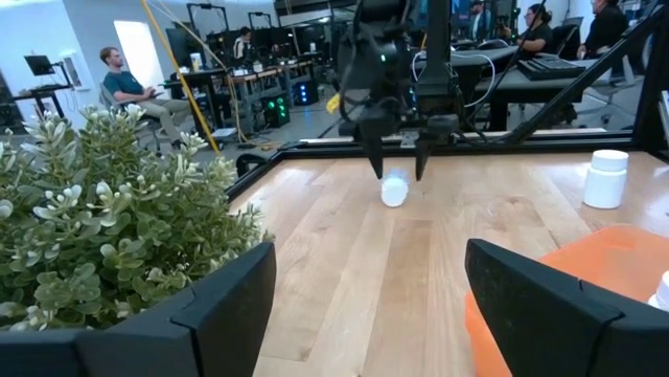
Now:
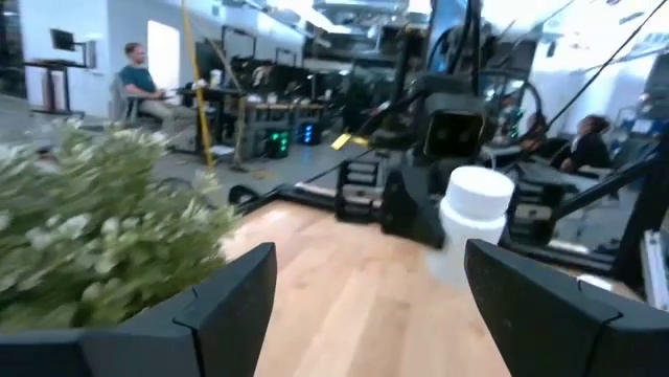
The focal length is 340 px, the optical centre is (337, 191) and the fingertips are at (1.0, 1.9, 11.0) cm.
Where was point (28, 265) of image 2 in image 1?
[44, 238]
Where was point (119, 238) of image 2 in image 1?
[114, 195]
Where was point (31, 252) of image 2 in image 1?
[42, 228]
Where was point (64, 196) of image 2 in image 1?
[55, 173]
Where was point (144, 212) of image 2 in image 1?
[136, 174]
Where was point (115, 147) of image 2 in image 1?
[95, 126]
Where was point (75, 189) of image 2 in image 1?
[65, 164]
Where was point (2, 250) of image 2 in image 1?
[16, 231]
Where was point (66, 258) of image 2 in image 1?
[75, 225]
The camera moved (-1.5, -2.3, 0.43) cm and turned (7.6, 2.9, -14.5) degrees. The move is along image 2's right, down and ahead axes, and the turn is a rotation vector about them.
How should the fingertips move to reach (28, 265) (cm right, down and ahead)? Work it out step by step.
Match in image 1: (44, 238)
Lens distortion: small
With the camera's turn undone = (44, 238) rotated by (-7.6, -2.9, 14.5) degrees = (0, 205)
Parallax in y = 205 - 265 = -60 px
Pixels from centre = 205 - 191 = 14 px
Depth = (focal length × move down - pixels from centre × move ahead) / parallax = (340 × (-2.3) - 14 × 0.43) / (-60) = (-782 - 6.02) / (-60) = -788.02 / (-60) = 13.1 cm
Right of the camera ≈ -12.1 cm
Down from the camera ≈ 2.9 cm
From the fingertips = (right, down, depth) - fingertips = (-12.1, 2.9, 13.1) - (1.0, 1.9, 11.0) = (-13.1, 1.0, 2.1) cm
Between the fingers? no
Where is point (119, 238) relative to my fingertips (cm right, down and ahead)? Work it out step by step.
Match in image 1: (114, 195)
Lens distortion: small
With the camera's turn undone = (114, 195) rotated by (-7.6, -2.9, 14.5) degrees = (89, 180)
Parallax in y = 180 - 238 = -58 px
Pixels from centre = 180 - 191 = -11 px
Depth = (focal length × move down - pixels from centre × move ahead) / parallax = (340 × (-2.3) - (-11) × 0.43) / (-58) = (-782 - (-4.73)) / (-58) = -777.27 / (-58) = 13.4 cm
Right of the camera = (x - centre x) × depth / focal length = (119 - 337) × 13.4 / 340 = -8.6 cm
Down from the camera = (y - centre y) × depth / focal length = (238 - 191) × 13.4 / 340 = 1.9 cm
From the fingertips = (right, down, depth) - fingertips = (-8.6, 1.9, 13.4) - (1.0, 1.9, 11.0) = (-9.6, 0.0, 2.4) cm
Between the fingers? no
